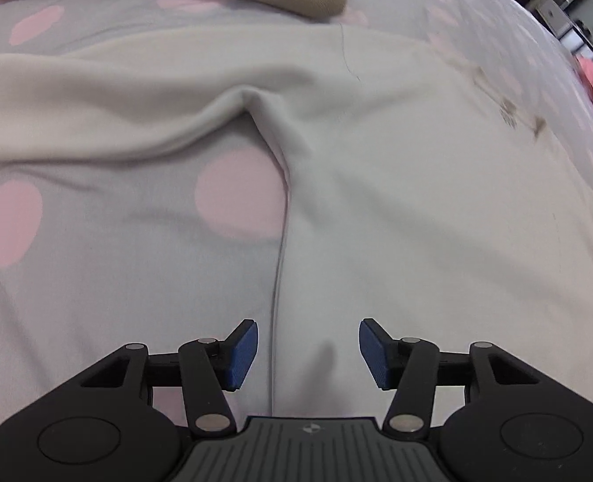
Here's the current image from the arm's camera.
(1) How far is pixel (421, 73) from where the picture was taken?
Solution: 344 mm
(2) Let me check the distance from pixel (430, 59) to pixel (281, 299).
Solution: 359 mm
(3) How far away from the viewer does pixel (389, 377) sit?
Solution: 98 mm
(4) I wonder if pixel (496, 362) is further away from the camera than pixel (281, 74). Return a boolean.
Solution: false
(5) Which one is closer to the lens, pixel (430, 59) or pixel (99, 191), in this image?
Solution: pixel (99, 191)
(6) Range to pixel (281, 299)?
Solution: 205 mm
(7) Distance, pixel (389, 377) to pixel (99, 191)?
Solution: 204 mm
